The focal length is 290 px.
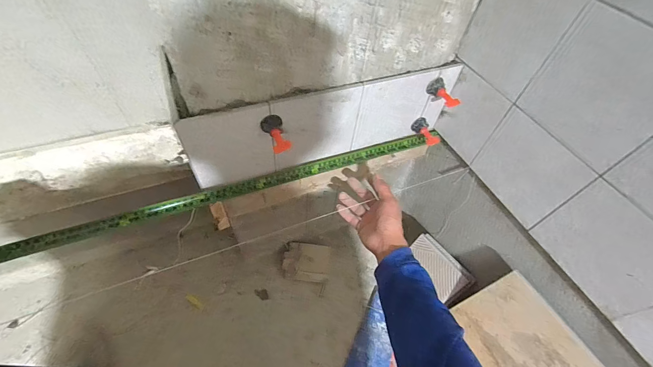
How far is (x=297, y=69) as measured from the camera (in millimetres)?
408

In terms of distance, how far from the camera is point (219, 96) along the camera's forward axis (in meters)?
0.40

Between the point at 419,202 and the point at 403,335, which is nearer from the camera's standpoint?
the point at 403,335

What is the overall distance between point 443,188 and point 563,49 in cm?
36.6

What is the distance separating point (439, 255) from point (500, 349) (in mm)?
214

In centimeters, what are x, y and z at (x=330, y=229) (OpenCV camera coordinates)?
(1.2, 13.5, 85.3)

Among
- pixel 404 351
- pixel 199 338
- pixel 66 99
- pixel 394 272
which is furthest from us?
pixel 199 338

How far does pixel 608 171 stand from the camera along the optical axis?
36.4 cm

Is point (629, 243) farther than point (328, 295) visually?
No

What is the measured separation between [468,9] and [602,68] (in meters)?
0.20

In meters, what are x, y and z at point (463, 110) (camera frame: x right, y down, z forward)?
(0.253, -0.136, 0.542)

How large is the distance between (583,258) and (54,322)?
1.08m

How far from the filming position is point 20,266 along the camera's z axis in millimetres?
734

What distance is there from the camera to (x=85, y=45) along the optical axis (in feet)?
1.44

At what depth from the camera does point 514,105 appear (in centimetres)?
45.2

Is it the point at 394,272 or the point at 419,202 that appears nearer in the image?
the point at 394,272

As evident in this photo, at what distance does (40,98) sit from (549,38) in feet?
2.48

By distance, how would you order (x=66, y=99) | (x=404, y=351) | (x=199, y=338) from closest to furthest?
(x=404, y=351) < (x=66, y=99) < (x=199, y=338)

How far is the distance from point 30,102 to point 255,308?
599 millimetres

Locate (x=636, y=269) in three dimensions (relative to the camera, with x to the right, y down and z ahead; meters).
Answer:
(0.387, 0.107, 0.365)

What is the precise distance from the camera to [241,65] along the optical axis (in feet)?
1.23

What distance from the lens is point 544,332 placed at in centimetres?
50.6

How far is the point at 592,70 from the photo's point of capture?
34.9 centimetres
